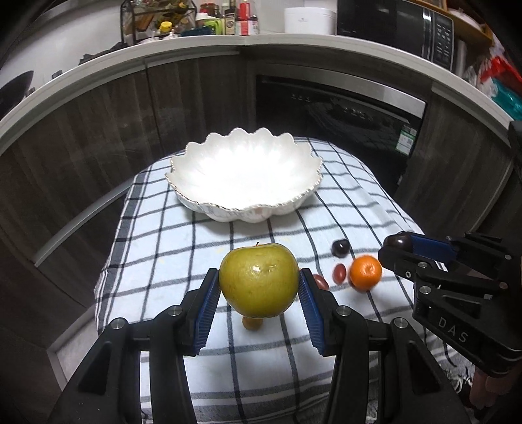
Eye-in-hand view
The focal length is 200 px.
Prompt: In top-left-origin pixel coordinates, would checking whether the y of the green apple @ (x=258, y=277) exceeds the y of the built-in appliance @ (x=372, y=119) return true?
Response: yes

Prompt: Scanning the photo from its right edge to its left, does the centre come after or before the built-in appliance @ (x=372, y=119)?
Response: after

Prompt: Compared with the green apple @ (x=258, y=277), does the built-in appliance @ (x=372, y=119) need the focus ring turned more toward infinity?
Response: yes

